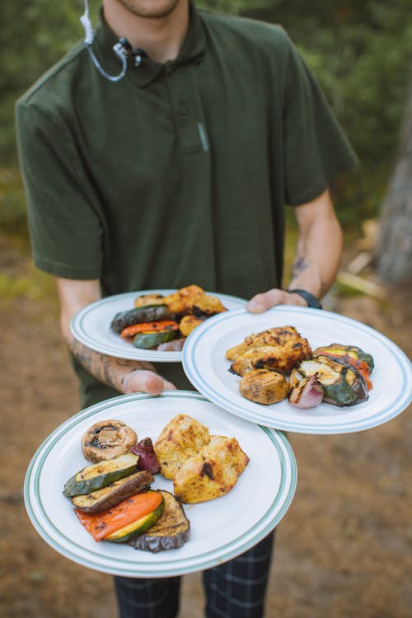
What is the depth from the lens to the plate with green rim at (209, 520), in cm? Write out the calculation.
Edges: (23, 481), (297, 481)
Real size across the line of sight ≈ 29.0 cm
Size in the image = 297 - 23 = 274 px
Focal length ≈ 690 px
Depth = focal length · real size / size in the image = 690 · 29.0 / 274 = 73.0 cm
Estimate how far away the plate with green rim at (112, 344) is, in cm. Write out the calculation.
Edges: (90, 304), (245, 307)
Real size across the line of sight ≈ 21.8 cm
Size in the image = √((245 - 90)² + (307 - 304)²) = 155 px
Depth = focal length · real size / size in the image = 690 · 21.8 / 155 = 97.0 cm
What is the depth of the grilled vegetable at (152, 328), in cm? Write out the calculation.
Edges: (120, 334), (178, 324)
Real size across the line of sight ≈ 8.2 cm
Size in the image = √((178 - 120)² + (334 - 324)²) = 59 px
Depth = focal length · real size / size in the image = 690 · 8.2 / 59 = 95.9 cm
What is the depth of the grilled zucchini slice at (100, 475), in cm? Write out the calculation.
Edges: (63, 489), (137, 461)
Real size across the line of sight ≈ 8.5 cm
Size in the image = √((137 - 63)² + (489 - 461)²) = 79 px
Depth = focal length · real size / size in the image = 690 · 8.5 / 79 = 74.2 cm
